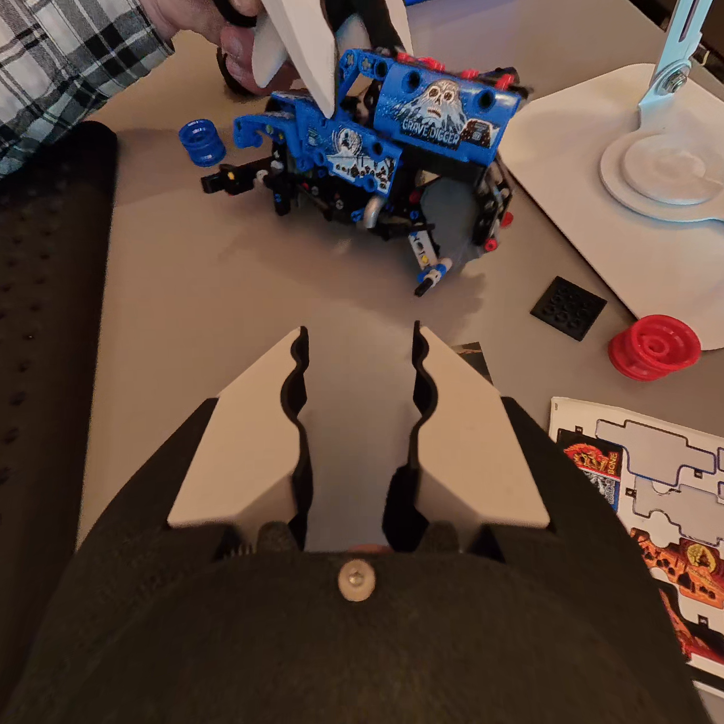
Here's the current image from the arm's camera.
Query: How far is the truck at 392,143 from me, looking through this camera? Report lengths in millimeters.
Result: 147 mm
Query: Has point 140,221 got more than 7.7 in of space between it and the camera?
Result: yes
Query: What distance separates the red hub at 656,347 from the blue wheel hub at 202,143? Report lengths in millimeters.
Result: 347 mm
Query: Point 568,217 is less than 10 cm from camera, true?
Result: no
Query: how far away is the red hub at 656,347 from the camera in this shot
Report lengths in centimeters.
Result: 17.2 cm
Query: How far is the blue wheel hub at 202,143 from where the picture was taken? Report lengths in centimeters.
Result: 25.9 cm
